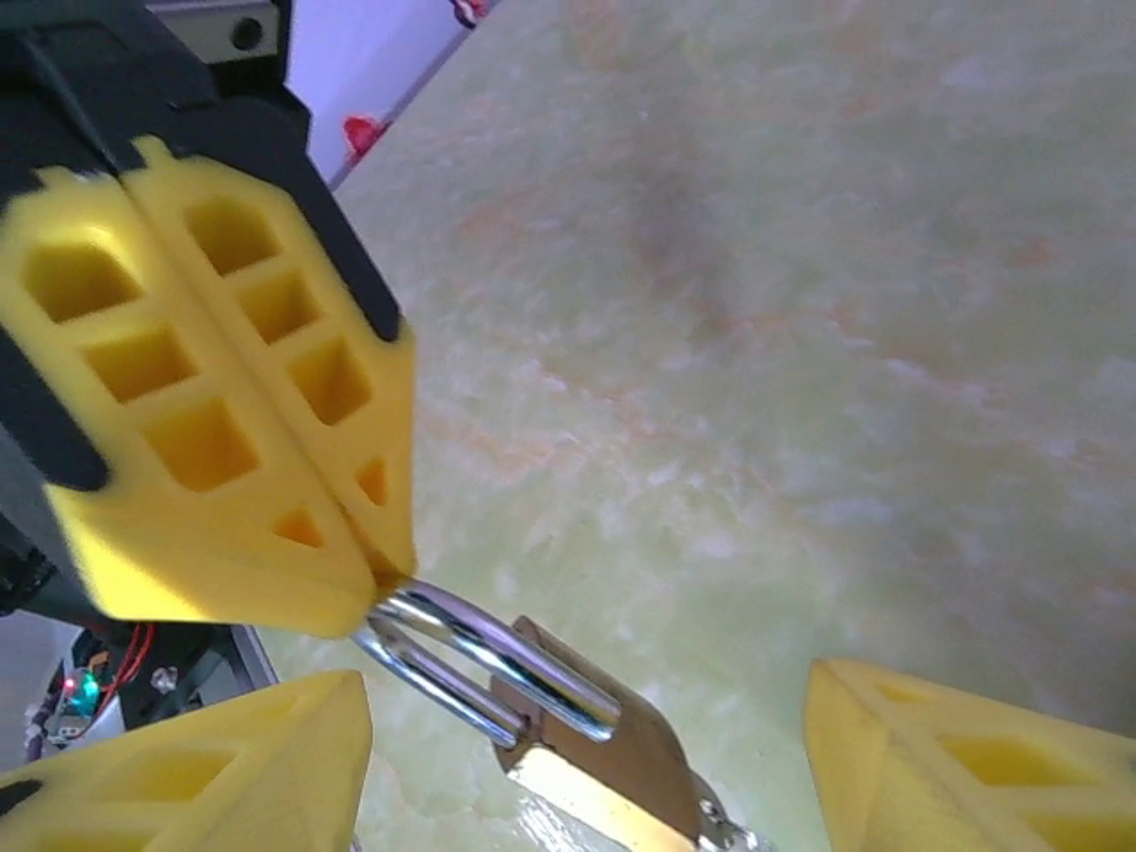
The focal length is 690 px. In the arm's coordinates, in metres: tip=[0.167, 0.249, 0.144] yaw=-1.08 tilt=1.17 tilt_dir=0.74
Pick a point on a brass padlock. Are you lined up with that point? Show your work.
Brass padlock: at (629, 785)
Going straight down, the gripper lands at: (595, 702)
Gap right in the picture: about -0.010 m (measured parallel to the ground, though from here the point appears right of the landing spot)
Gap up in the picture: about -0.005 m
Picture right, in the arm's axes = (cos(yaw), sin(yaw)) = (cos(-1.08), sin(-1.08)) = (0.471, -0.882)
Picture up, in the arm's axes = (-sin(yaw), cos(yaw)) = (0.882, 0.471)
Move = gap right * picture right + gap up * picture up = -0.010 * (0.471, -0.882) + (-0.005) * (0.882, 0.471) = (-0.009, 0.006) m
New position = tip + move = (0.167, 0.249) + (-0.009, 0.006) = (0.158, 0.255) m
Length of the move = sqrt((-0.009)^2 + 0.006^2) = 0.011 m
Lined up (within 0.02 m)? 0.011 < 0.02, so yes
